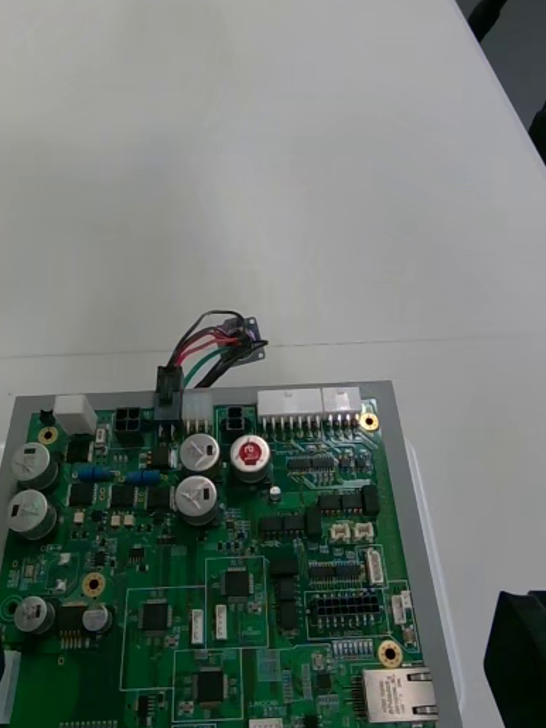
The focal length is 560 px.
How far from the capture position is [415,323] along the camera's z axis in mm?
481

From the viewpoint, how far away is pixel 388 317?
0.484 m

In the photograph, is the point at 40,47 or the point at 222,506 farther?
the point at 40,47

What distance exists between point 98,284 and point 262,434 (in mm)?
300

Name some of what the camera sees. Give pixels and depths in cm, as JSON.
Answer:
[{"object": "board", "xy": [224, 563], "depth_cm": 24.3}]

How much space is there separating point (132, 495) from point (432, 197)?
0.462 m

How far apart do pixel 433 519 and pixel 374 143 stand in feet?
1.431

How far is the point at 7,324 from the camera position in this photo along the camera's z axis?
47.8 centimetres

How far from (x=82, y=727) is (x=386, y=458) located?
0.165 m

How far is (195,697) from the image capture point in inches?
8.50

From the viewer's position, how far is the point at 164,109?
26.45 inches

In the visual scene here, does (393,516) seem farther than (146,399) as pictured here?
No

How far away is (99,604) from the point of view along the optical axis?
0.760 ft

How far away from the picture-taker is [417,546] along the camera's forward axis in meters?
0.247

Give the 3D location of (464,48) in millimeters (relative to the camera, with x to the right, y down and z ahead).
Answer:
(267, -440, 759)

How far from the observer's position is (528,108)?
6.728 feet

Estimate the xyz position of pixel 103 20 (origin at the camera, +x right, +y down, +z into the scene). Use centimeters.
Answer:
(-25.8, -52.6, 81.1)

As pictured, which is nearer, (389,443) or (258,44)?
(389,443)
